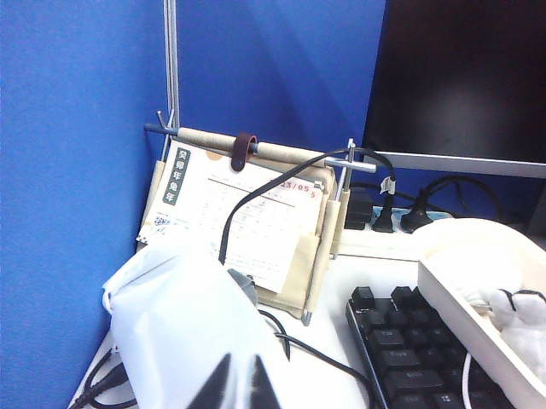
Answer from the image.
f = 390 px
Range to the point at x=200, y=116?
about 53.7 cm

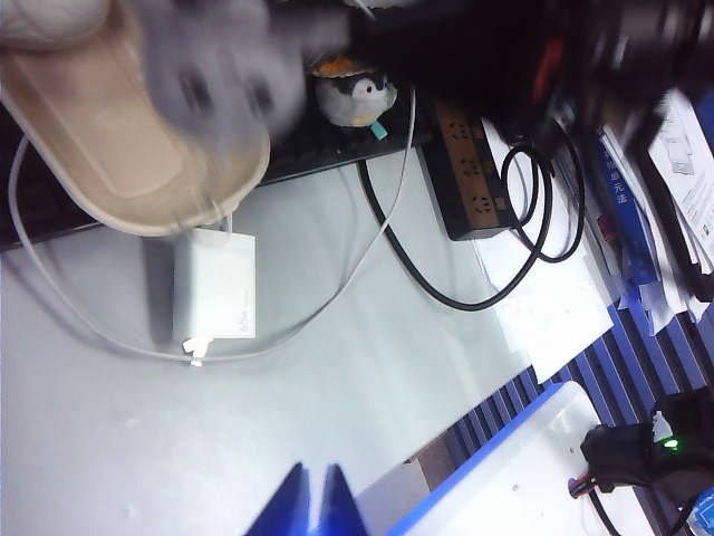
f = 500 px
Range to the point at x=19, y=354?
about 26.4 cm

